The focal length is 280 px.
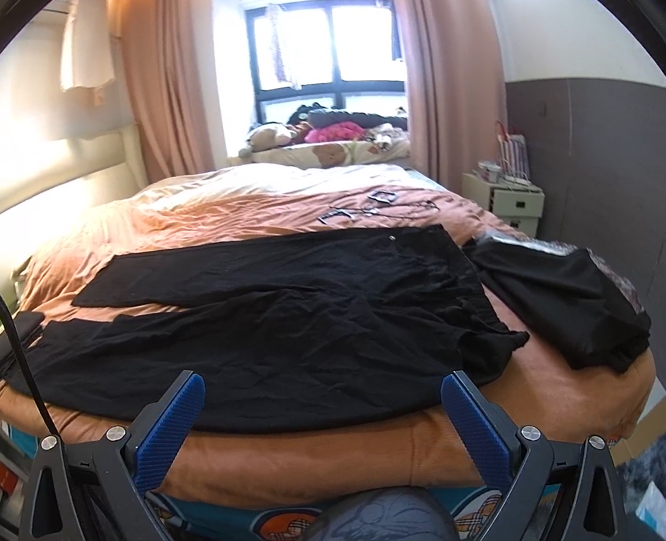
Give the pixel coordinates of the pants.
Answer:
(280, 330)

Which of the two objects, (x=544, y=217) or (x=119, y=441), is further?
(x=544, y=217)

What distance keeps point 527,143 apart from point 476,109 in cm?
41.5

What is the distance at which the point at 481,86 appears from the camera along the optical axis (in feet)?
4.598

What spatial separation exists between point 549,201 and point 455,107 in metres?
0.831

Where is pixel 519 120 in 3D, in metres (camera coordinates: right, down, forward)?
(1.268, -1.042, 1.458)

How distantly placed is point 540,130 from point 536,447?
2.041m

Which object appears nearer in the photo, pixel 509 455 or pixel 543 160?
pixel 509 455

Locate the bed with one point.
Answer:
(326, 460)

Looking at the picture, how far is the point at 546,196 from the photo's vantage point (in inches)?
56.54

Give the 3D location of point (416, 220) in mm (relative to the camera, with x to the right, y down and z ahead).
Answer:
(169, -101, 562)

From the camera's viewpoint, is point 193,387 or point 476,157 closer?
point 193,387

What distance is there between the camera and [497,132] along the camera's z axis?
60.05 inches

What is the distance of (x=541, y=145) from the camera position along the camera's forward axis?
135.8 centimetres

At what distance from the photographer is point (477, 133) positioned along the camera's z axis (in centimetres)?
153.1

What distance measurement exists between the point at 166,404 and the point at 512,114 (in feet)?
7.353

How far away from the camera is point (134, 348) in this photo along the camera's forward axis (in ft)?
0.835

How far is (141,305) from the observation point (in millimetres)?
350

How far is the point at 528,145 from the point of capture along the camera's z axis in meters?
1.458
